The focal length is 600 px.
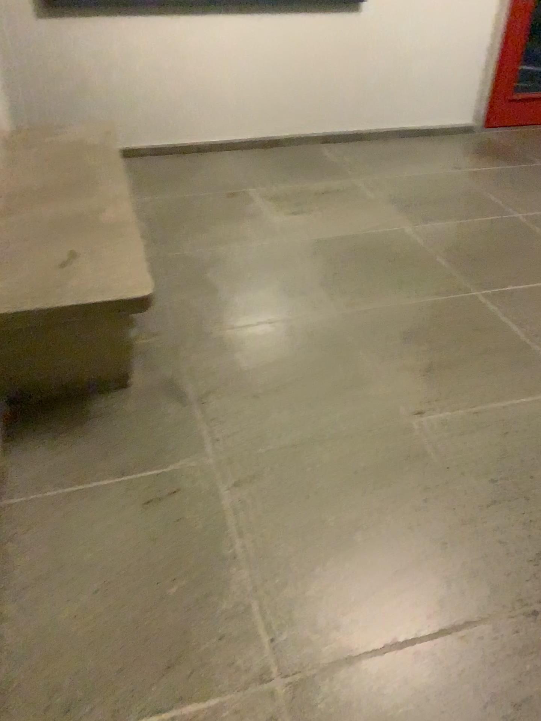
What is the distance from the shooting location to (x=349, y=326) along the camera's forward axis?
2.46 meters

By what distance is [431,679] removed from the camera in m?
1.35

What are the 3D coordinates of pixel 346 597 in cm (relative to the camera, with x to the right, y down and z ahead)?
(19, 61, 150)

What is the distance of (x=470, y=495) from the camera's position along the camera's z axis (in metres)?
1.77

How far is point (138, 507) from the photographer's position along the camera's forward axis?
1.72 metres

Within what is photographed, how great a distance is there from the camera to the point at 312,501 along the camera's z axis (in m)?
1.75

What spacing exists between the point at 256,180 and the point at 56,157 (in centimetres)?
135

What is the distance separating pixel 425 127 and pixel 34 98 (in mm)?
2718

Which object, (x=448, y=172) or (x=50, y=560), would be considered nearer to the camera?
(x=50, y=560)

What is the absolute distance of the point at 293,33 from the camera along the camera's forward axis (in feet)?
12.6

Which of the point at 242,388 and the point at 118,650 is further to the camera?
the point at 242,388

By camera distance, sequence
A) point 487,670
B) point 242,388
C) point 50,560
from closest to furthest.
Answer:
point 487,670, point 50,560, point 242,388

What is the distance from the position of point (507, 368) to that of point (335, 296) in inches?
31.0

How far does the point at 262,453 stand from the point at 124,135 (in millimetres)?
2772

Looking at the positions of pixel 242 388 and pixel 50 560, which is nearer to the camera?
pixel 50 560

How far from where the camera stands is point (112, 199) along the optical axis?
230cm

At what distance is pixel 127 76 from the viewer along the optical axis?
145 inches

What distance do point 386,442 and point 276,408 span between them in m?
0.39

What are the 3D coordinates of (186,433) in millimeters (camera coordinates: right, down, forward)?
(-271, 263, 1953)

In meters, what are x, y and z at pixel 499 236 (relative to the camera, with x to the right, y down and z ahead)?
(1.22, -0.62, 3.19)

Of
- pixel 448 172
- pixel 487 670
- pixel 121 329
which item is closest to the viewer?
pixel 487 670

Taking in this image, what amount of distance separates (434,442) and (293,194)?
2062 millimetres

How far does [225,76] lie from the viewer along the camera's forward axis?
3.86m
